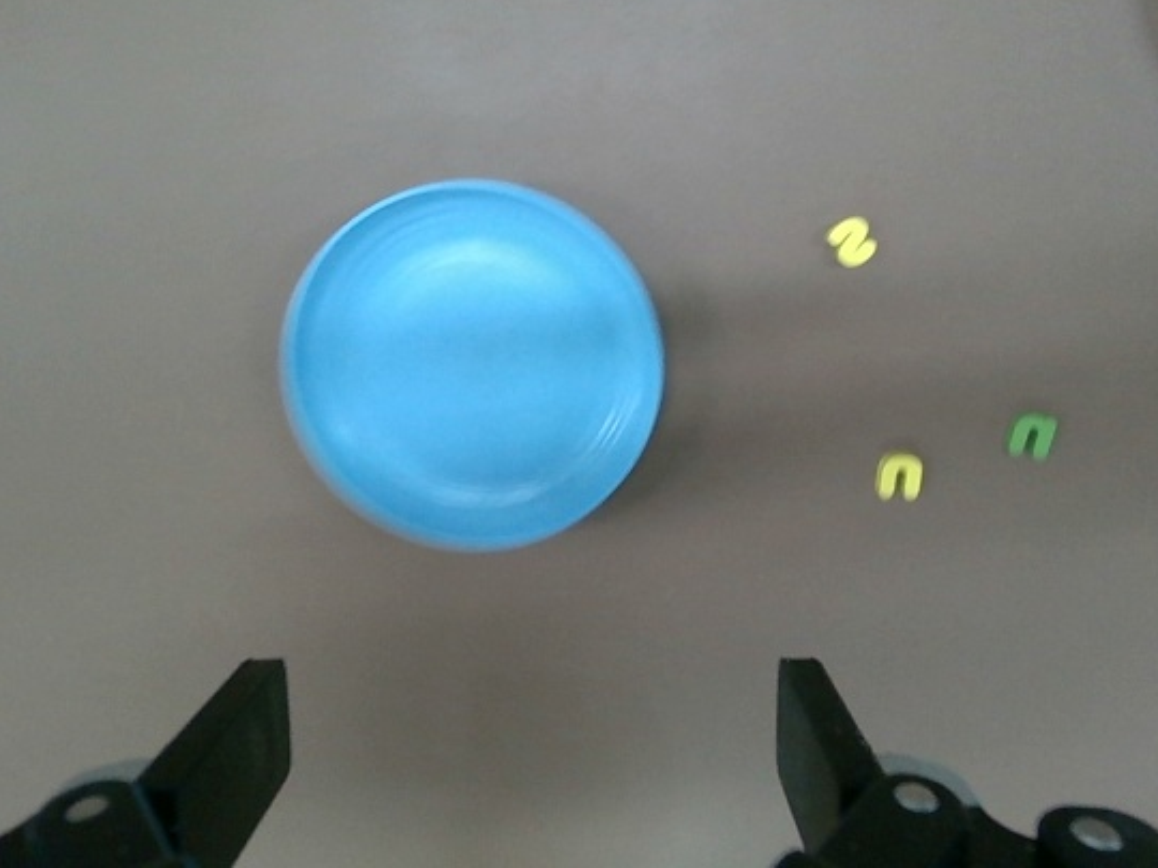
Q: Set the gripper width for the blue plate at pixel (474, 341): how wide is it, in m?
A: About 0.198 meters
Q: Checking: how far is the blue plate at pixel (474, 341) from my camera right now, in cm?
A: About 44.9 centimeters
